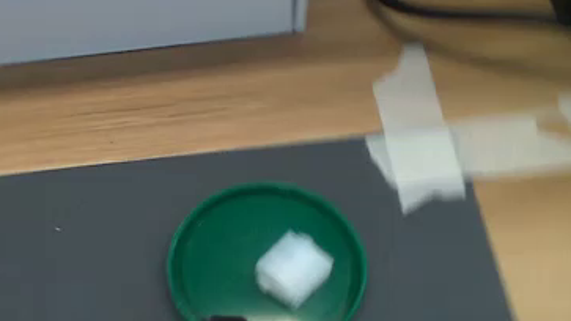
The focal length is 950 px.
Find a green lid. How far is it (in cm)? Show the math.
Position in the image: (228, 233)
Edge pixels: (179, 229), (357, 304)
Size in the image = √((357 - 179)² + (304 - 229)²) = 193 px
Real size ≈ 8.5 cm
Distance = focal length × real size / size in the image = 950 × 8.5 / 193 = 41.8 cm
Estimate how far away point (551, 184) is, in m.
0.448
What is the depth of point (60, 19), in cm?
48.1
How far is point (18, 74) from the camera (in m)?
0.506
